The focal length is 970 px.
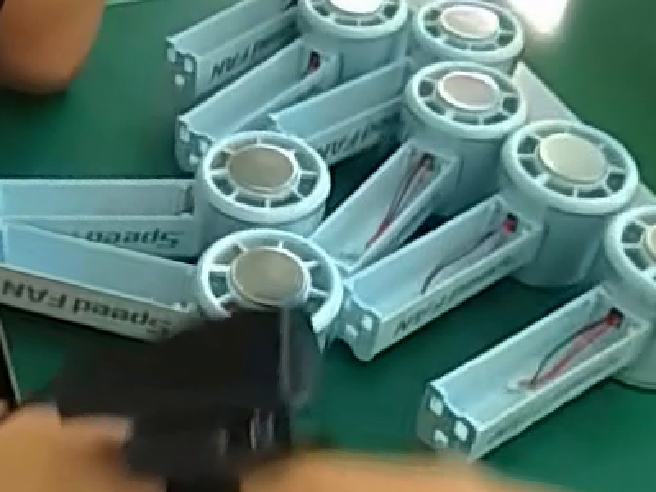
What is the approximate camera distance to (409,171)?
47.9 centimetres

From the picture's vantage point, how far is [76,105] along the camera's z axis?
1.949ft

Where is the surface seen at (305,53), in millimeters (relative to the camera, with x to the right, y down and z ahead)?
(-14, -104, 528)

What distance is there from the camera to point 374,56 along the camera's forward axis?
0.519 metres

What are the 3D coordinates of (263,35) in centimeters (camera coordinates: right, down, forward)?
(-3.7, -11.6, 53.2)

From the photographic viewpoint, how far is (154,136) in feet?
1.929

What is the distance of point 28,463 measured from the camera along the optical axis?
28.9cm

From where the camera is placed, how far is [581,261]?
446mm

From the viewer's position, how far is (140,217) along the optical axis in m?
0.423

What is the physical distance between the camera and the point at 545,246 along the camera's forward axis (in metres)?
0.446

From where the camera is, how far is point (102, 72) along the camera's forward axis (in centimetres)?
60.4

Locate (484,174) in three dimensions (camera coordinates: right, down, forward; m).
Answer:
(0.070, -0.033, 0.469)
